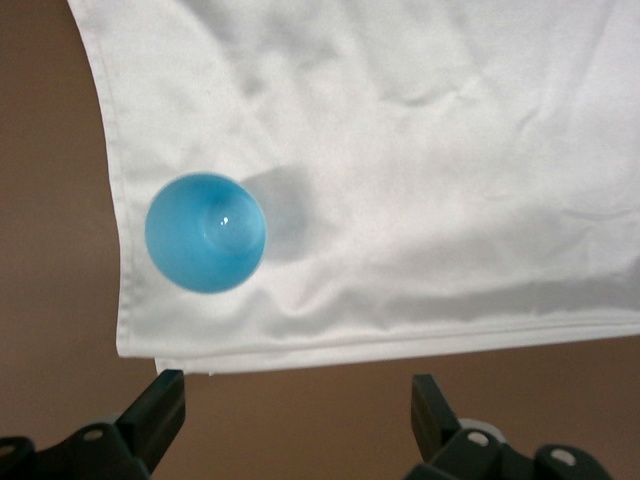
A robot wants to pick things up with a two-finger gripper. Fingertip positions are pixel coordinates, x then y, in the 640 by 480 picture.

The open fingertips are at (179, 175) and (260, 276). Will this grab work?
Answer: Yes

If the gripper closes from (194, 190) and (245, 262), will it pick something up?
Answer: No

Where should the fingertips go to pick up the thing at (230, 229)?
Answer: [[193, 167], [238, 289]]

